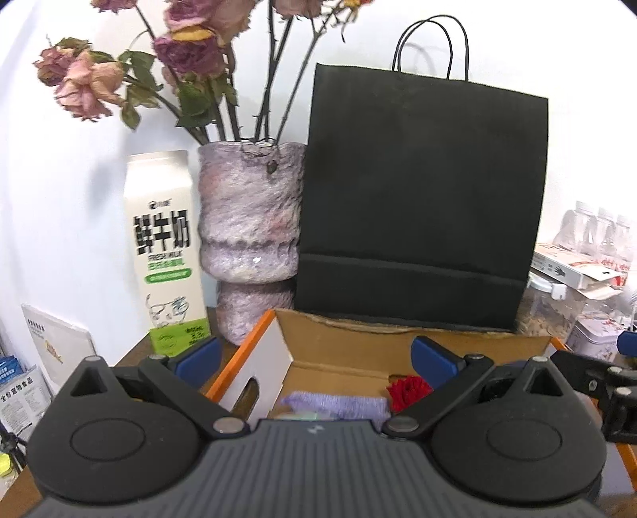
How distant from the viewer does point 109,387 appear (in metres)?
0.065

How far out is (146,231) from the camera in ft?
0.842

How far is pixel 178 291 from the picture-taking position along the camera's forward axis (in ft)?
0.955

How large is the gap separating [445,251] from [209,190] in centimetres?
24.5

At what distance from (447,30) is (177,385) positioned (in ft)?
1.541

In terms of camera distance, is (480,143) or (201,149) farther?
(201,149)

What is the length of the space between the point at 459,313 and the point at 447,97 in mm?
223

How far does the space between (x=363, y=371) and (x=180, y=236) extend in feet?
0.784

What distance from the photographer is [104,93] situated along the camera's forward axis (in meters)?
0.175

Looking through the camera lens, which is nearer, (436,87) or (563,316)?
(436,87)

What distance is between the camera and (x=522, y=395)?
2.38 inches

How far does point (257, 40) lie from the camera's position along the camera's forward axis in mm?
324

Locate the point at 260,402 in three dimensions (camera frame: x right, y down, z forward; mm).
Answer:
(-50, 120, 239)

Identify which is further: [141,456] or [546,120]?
[546,120]

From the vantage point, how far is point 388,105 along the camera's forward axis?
0.249 meters

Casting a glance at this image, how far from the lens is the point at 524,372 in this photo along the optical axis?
7.4cm

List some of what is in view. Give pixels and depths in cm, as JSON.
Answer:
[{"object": "cardboard box", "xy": [358, 351], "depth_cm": 30.1}, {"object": "purple cloth", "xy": [339, 404], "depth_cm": 26.8}]

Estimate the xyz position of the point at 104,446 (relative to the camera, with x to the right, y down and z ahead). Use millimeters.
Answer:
(-44, 38, 41)
